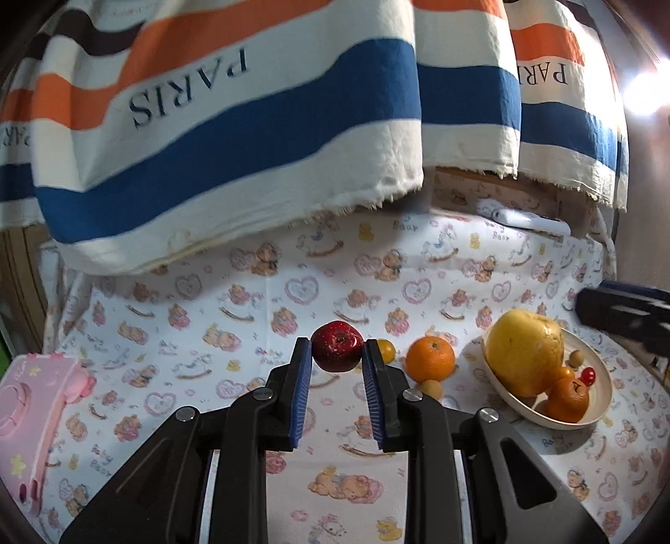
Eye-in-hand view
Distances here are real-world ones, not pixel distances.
How far does the spot at pixel (171, 296) sit from the spot at pixel (463, 366)? 34 cm
Given the spot at pixel (233, 209) and the spot at pixel (451, 221), return the one farther from the camera. the spot at pixel (451, 221)
So how far away from us is the spot at pixel (171, 296) in this picture? 26 cm
